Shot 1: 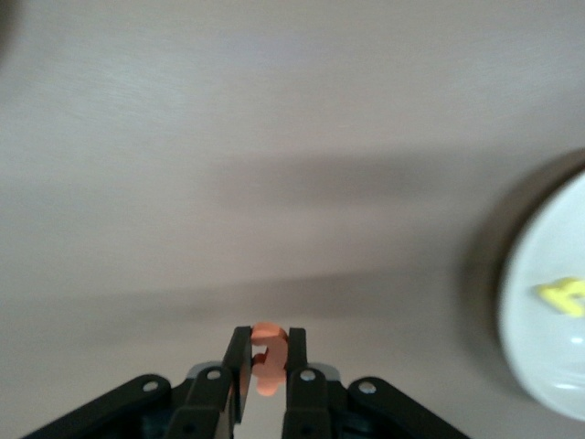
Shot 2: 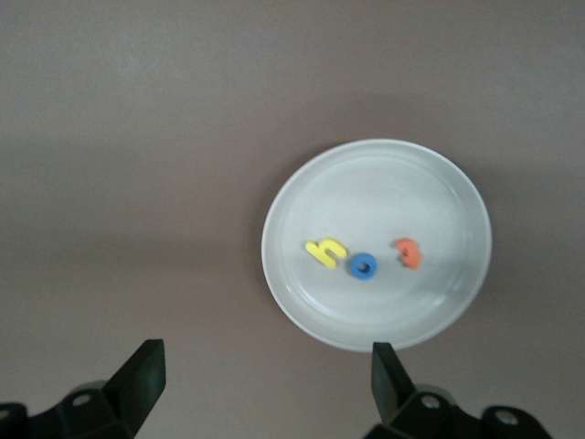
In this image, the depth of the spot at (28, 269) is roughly 37 centimeters.
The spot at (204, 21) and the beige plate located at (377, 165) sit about 19 centimeters from each other.
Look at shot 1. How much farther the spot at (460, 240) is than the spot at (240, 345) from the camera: 10 centimeters.
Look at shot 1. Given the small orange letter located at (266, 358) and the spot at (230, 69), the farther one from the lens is the spot at (230, 69).
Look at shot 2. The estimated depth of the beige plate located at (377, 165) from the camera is 30 centimeters.
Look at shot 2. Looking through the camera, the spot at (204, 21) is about 29 centimeters away.
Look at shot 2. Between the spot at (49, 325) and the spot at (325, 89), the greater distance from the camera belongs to the spot at (49, 325).
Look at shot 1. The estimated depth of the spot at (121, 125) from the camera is 21 centimeters.
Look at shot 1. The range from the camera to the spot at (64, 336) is 24 centimeters.
